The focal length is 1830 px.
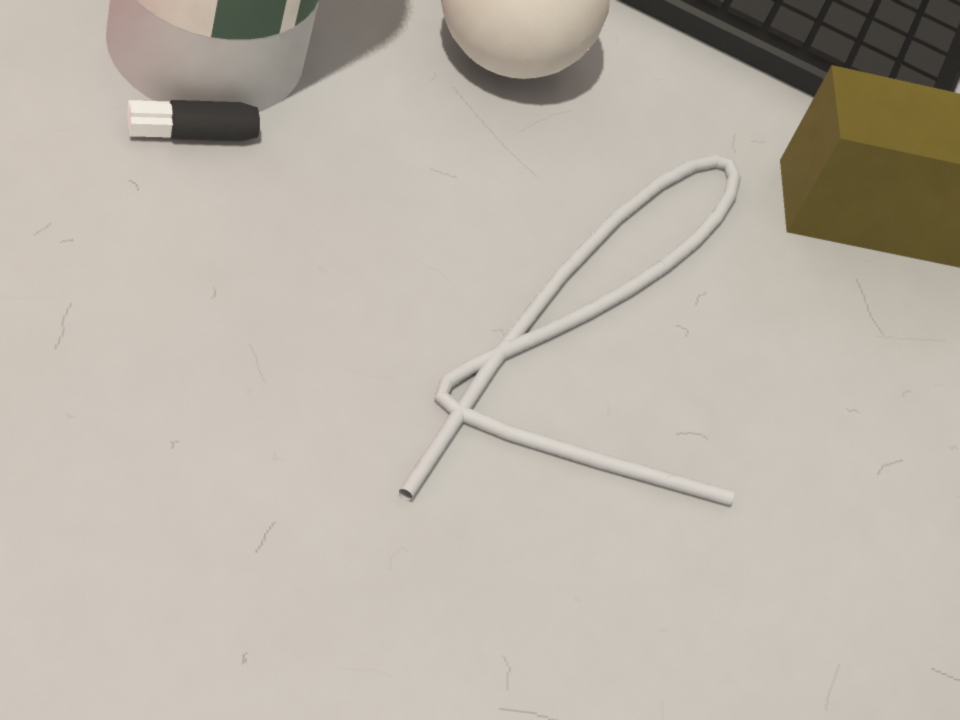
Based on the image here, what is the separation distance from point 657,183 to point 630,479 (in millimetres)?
140

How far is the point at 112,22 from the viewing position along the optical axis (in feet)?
2.22

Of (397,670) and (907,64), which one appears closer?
(397,670)

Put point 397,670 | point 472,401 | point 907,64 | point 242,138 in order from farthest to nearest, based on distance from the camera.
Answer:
1. point 907,64
2. point 242,138
3. point 472,401
4. point 397,670

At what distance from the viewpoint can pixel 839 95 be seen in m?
0.69

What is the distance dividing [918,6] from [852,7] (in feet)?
0.11

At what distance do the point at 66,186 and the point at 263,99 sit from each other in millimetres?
85

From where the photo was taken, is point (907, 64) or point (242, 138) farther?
point (907, 64)

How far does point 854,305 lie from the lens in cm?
70.6

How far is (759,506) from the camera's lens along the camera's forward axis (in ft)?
2.08

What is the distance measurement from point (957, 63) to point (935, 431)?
0.20m

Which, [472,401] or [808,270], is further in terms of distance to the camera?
[808,270]

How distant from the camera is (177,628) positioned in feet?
1.81

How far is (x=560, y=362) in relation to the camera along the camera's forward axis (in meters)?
0.65

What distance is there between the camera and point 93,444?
0.58m

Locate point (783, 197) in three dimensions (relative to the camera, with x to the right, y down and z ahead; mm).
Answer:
(122, -65, 733)

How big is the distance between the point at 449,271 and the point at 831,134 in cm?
15.5

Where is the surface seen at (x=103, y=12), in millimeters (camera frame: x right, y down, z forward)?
(-144, -133, 700)

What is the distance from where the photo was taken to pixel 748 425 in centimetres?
65.6

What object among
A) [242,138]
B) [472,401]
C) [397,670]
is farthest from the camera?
[242,138]

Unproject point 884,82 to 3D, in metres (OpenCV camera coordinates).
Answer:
(0.156, -0.107, 0.706)

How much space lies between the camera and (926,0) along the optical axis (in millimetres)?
813

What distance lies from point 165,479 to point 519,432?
121 mm
